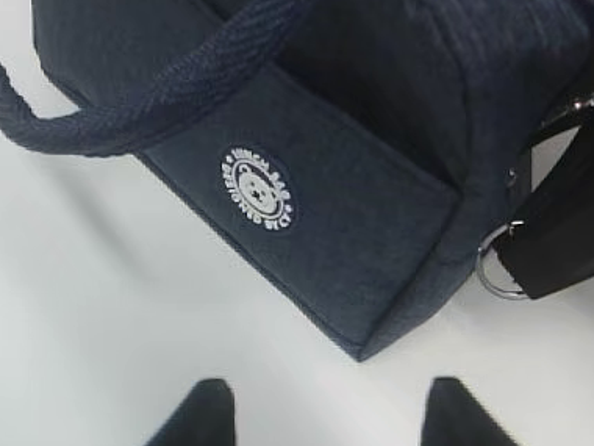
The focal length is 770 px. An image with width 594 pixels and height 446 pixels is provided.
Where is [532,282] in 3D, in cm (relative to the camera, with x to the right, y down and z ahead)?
(8.7, 2.2, 28.1)

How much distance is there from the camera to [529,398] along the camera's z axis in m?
0.345

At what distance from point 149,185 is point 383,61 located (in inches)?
7.76

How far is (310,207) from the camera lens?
10.67 inches

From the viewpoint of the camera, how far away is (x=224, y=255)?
364 millimetres

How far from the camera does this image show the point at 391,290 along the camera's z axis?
0.277 meters

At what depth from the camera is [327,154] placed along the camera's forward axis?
24.6 centimetres

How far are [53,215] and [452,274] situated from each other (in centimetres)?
19.7

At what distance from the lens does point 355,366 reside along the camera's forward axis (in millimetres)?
344

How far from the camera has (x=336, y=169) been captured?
0.817 ft

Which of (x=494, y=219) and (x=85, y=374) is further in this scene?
(x=85, y=374)

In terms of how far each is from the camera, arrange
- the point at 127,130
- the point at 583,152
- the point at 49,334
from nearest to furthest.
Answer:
the point at 127,130
the point at 583,152
the point at 49,334

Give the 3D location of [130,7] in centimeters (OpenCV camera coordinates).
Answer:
(-5.8, -7.6, 27.3)

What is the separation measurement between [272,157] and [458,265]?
7.4 centimetres

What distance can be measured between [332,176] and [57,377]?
0.161 metres

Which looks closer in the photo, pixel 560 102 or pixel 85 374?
pixel 560 102

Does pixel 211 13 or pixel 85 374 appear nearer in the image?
pixel 211 13

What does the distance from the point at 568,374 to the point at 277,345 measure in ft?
0.441

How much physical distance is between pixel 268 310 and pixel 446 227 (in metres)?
0.135

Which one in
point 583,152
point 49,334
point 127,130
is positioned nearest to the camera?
point 127,130

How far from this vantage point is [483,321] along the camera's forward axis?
0.360 metres

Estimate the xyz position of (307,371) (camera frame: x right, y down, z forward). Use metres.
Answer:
(0.005, 0.066, 0.341)

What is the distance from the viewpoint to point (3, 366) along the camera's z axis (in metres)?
0.332
